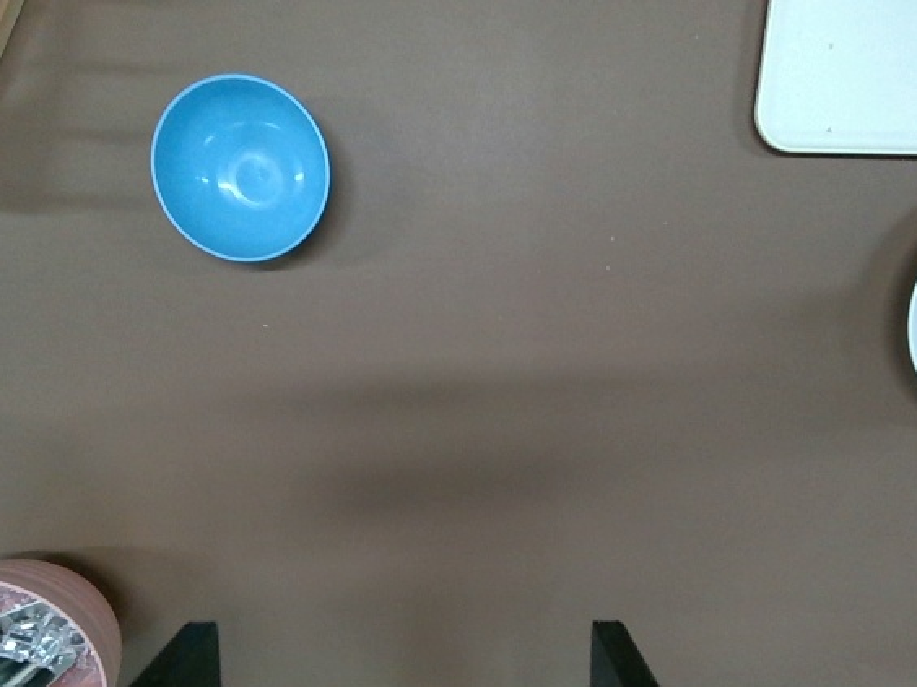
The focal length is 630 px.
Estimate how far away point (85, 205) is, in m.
0.524
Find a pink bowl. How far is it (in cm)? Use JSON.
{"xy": [49, 583], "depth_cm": 53.5}
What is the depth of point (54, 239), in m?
0.530
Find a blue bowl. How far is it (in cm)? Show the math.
Pixel: (238, 155)
Edge pixels: (240, 75), (240, 260)
Apparent span = 260 − 75 = 185 px
Real span ≈ 13.4 cm
Depth = focal length × real span ÷ apparent span = 630 × 13.4 ÷ 185 = 45.6 cm
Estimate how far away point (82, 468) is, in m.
0.583
